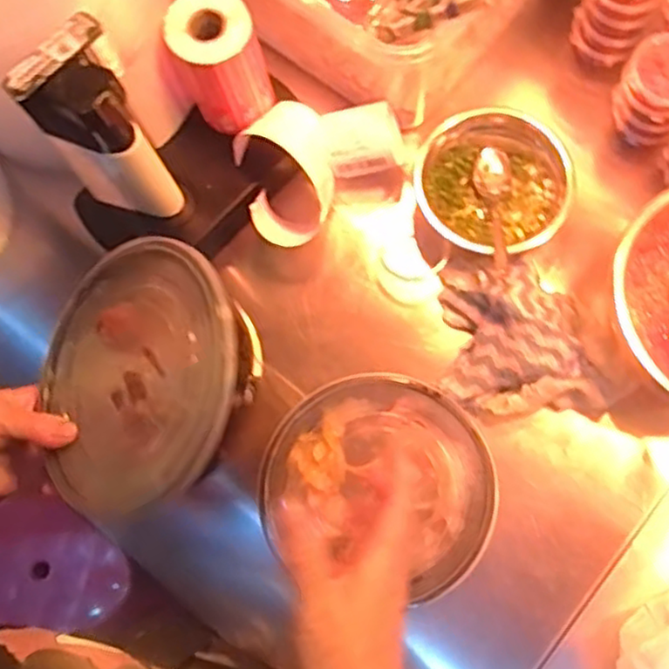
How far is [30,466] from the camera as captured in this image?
1.636 ft

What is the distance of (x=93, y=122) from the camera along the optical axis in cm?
47.6

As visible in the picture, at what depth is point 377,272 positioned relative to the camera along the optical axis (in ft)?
2.014

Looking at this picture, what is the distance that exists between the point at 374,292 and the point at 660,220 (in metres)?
0.255

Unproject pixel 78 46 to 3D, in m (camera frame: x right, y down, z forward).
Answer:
(-0.168, -0.191, 0.501)

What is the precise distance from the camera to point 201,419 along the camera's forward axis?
15.26 inches

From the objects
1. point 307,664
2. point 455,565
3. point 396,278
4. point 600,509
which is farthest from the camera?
point 396,278

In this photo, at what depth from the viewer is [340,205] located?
2.103 ft

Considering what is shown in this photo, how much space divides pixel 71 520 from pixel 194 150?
71.5 centimetres

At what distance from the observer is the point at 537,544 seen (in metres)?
0.539

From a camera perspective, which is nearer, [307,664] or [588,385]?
[307,664]

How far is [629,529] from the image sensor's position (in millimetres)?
528

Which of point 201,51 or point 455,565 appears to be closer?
point 455,565

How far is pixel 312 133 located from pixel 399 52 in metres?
0.094

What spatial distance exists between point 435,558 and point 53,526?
0.817 meters

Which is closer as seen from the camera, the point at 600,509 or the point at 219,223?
the point at 600,509

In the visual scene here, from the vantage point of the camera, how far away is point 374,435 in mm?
505

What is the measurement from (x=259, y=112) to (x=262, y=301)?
160 millimetres

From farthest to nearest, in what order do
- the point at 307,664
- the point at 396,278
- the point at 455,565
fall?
the point at 396,278 → the point at 455,565 → the point at 307,664

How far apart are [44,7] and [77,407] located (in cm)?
28.5

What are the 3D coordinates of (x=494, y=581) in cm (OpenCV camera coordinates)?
(13.2, 20.4, 53.8)

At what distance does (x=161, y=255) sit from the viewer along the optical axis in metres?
0.446

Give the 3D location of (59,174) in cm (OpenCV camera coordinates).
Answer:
(-25.9, -15.1, 71.1)
